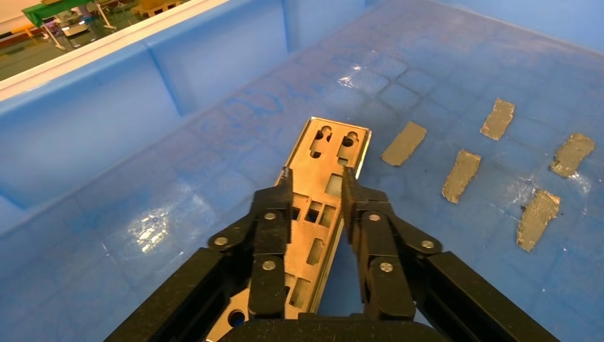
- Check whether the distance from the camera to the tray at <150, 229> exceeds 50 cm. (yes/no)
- No
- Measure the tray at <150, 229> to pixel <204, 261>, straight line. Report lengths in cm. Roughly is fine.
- 13 cm
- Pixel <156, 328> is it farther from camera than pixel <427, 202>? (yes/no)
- No
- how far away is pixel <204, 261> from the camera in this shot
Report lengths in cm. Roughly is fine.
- 10 cm
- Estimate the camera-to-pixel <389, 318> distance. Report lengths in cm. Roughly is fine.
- 8 cm
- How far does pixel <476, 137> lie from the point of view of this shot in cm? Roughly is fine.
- 23 cm
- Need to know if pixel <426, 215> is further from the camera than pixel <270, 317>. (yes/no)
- Yes
